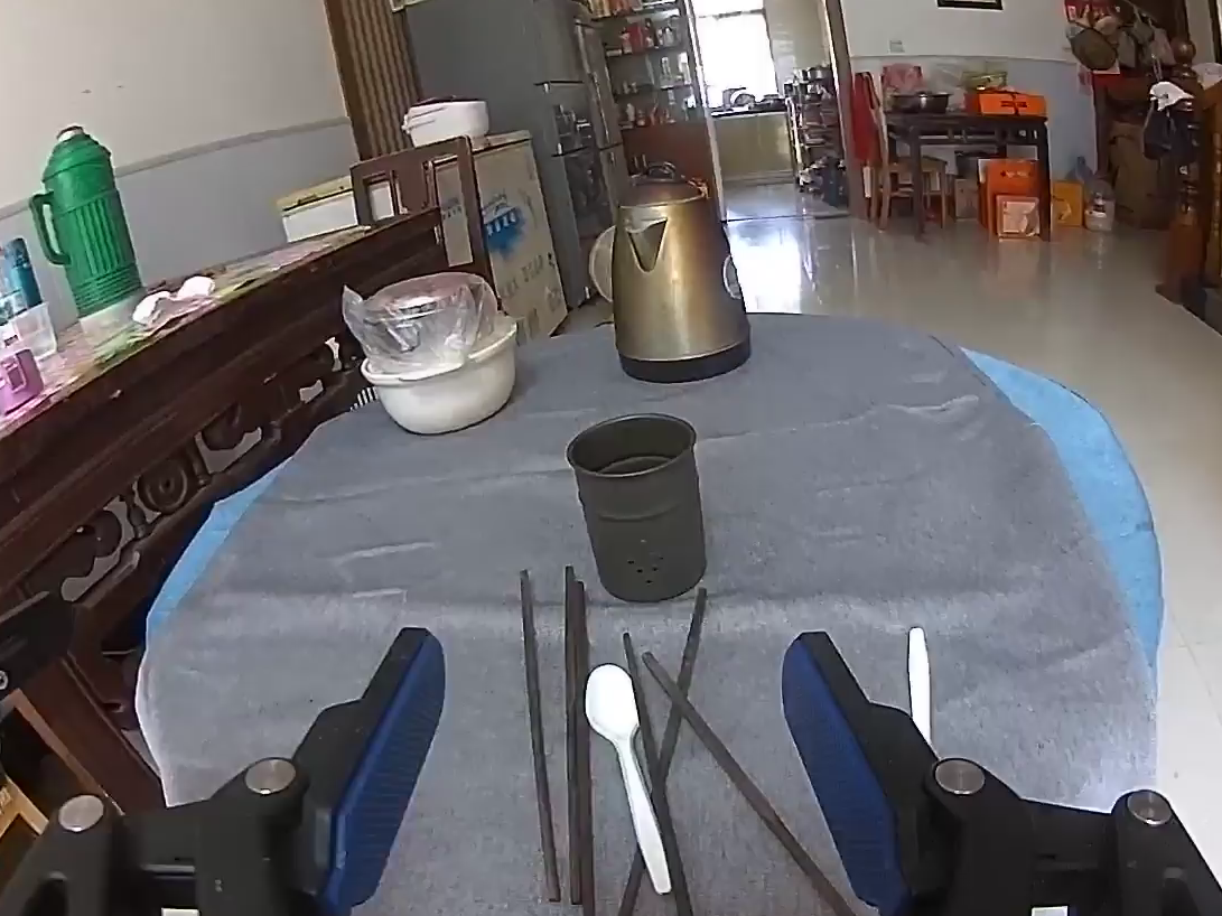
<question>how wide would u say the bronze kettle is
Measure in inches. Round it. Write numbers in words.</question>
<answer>five inches</answer>
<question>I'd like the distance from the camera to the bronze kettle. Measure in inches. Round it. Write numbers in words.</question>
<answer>twenty-eight inches</answer>
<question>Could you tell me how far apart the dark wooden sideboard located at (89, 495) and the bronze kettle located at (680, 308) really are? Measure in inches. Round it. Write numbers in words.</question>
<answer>twenty-five inches</answer>
